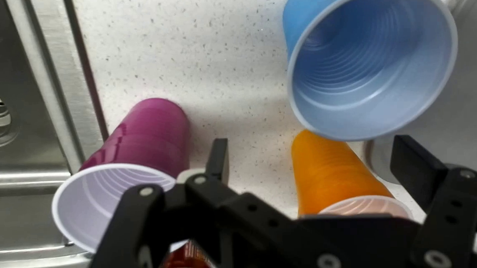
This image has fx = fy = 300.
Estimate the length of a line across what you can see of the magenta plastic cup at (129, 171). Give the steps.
Physical size ≈ 13.4 cm
Edges: (68, 238), (184, 112)
Apparent size = √((184 − 68)² + (238 − 112)²) = 171 px
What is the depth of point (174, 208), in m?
0.108
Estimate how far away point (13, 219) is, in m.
0.408
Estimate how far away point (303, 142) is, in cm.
31.0
